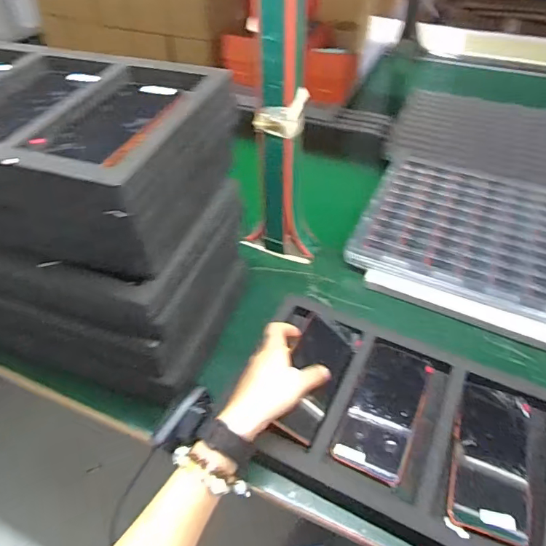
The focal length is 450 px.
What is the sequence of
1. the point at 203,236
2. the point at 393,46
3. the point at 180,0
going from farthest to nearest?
the point at 393,46 → the point at 180,0 → the point at 203,236

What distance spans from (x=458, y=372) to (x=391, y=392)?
0.291 feet

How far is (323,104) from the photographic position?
44.80 inches

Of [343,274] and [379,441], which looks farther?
[343,274]

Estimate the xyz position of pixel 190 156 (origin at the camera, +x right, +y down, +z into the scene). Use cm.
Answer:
(-8.2, -11.6, 44.7)

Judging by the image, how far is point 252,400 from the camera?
461 millimetres

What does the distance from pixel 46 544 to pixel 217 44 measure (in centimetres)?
137.9

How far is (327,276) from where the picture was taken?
27.66 inches

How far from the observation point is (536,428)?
511mm

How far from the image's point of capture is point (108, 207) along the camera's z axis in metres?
0.365

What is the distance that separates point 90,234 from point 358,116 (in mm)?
857

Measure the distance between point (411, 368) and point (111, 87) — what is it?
48.0cm

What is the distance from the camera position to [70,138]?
41.0 cm

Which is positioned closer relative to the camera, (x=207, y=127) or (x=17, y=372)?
(x=207, y=127)

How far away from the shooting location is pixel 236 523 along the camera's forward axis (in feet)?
1.581

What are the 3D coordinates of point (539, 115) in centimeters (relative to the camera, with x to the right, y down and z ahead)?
(59.2, -35.0, 99.6)

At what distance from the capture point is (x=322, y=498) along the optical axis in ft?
1.596

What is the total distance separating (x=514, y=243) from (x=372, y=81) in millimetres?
961

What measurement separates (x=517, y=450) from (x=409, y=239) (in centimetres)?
32.8

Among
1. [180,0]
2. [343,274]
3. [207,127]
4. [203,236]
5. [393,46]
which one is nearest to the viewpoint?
[207,127]

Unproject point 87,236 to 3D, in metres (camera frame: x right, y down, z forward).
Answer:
(-0.166, -0.033, 0.402)

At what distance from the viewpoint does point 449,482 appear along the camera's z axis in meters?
0.479

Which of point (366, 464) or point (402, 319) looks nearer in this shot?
point (366, 464)
